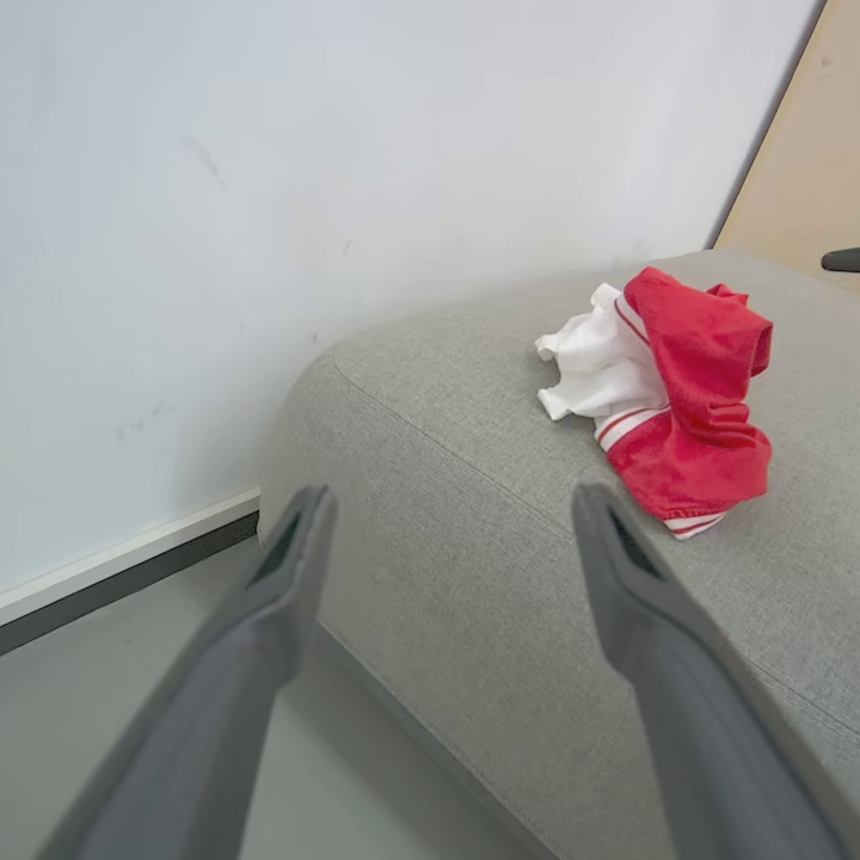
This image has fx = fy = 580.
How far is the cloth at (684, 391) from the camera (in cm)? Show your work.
Physical span ≈ 17.1 cm
Edges: (590, 299), (766, 471)
Apparent span = √((766 - 590)² + (471 - 299)²) = 246 px
Depth = focal length · physical span / apparent span = 580 · 17.1 / 246 = 40.3 cm
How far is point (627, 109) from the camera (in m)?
0.869
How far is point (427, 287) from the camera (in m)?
0.756
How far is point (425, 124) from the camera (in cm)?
60.7
